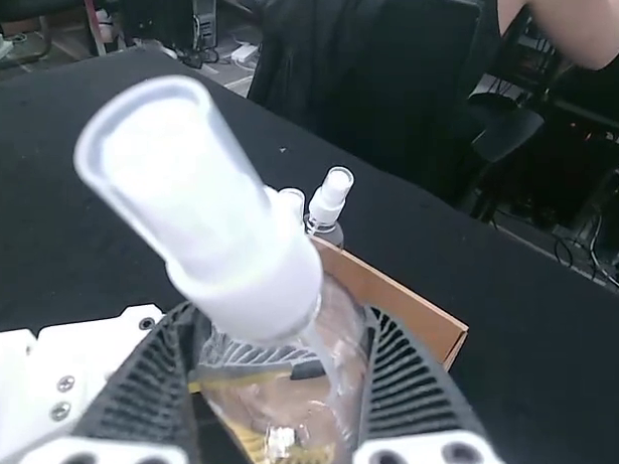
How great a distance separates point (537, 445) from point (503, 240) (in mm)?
202

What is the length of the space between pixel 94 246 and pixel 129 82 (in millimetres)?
283

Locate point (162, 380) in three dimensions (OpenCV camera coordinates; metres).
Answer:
(-0.029, 0.030, 0.092)

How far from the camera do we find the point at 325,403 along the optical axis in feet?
0.348

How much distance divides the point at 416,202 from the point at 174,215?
0.442 m

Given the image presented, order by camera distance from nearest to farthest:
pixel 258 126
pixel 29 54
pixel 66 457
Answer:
pixel 66 457, pixel 258 126, pixel 29 54

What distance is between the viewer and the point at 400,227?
462 millimetres

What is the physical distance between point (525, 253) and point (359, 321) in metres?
0.403

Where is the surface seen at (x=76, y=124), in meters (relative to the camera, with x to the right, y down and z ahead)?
(-0.264, -0.122, 0.516)

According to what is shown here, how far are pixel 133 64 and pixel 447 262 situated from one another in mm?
482

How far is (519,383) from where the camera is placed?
36.1 cm

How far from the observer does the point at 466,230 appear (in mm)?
471

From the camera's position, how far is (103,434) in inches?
3.10

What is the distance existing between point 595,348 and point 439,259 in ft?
0.479

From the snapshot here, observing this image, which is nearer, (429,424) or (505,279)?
(429,424)

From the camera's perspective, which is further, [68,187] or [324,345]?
[68,187]

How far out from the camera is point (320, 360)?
0.103 m

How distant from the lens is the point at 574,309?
0.418 metres

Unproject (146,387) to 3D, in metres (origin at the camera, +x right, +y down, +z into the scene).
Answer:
(-0.032, 0.030, 0.089)

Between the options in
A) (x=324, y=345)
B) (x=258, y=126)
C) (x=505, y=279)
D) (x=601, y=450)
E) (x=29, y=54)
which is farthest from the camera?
(x=29, y=54)

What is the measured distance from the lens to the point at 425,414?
8.6cm

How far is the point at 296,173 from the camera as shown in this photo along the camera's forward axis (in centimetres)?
50.5
